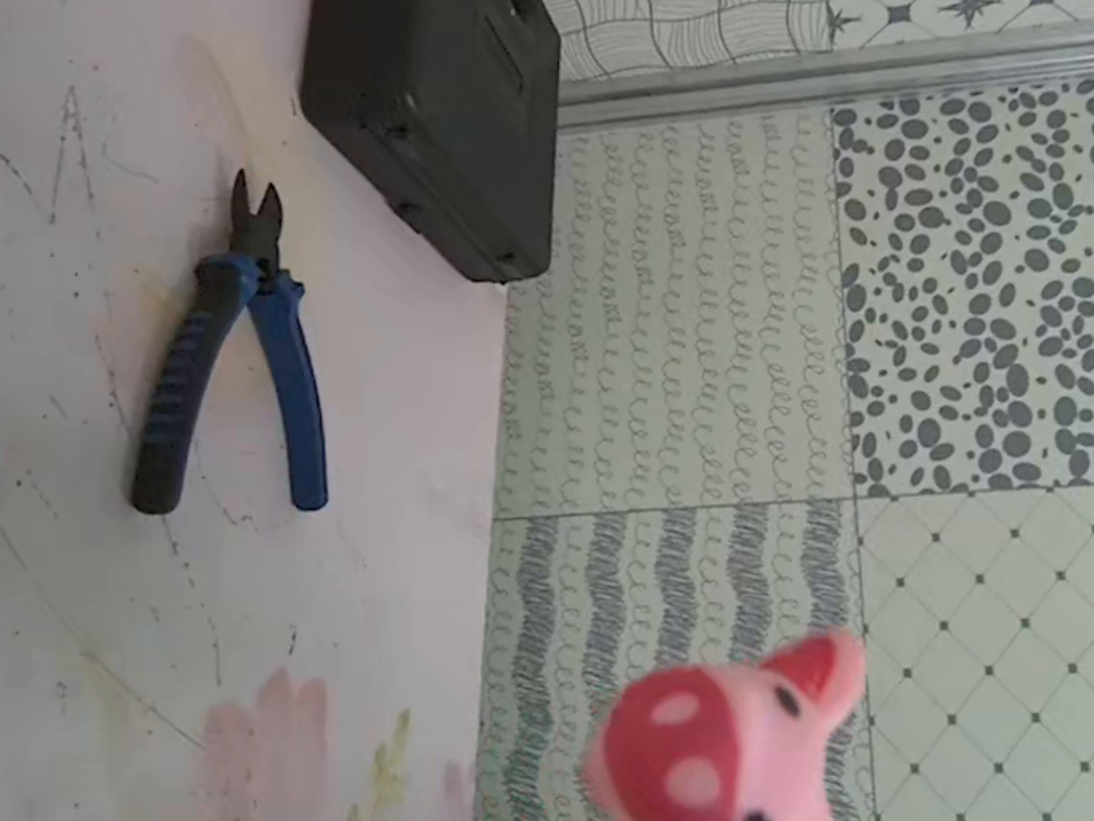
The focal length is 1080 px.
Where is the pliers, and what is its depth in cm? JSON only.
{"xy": [248, 277], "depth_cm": 46.5}
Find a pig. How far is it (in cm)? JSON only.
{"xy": [718, 733], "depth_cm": 9.4}
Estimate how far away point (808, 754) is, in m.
0.103
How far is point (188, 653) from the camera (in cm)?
44.2
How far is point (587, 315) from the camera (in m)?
0.923
